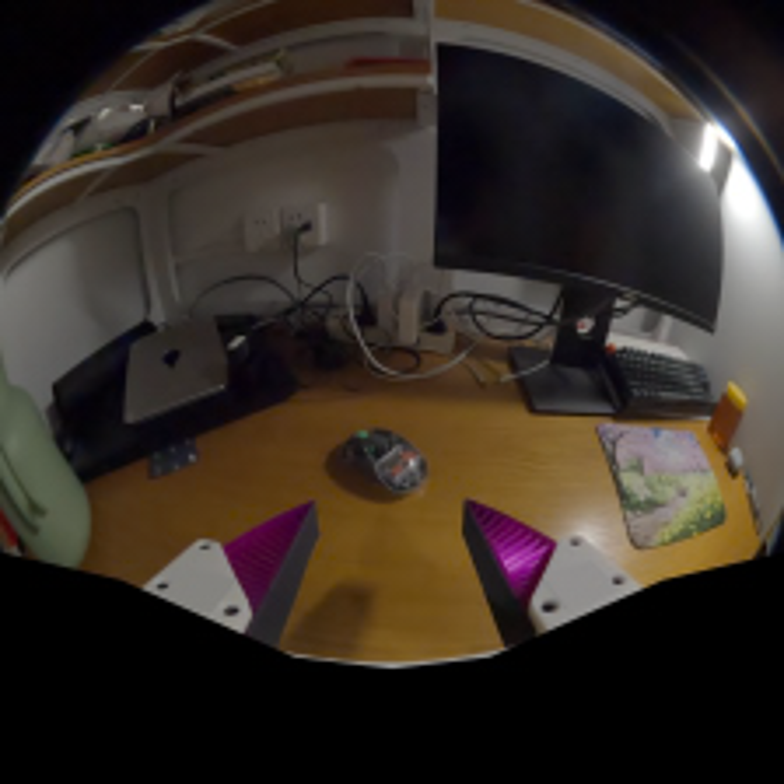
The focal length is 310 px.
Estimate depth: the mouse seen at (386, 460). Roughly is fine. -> 30 cm.
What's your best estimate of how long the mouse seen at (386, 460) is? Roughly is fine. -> 8 cm.
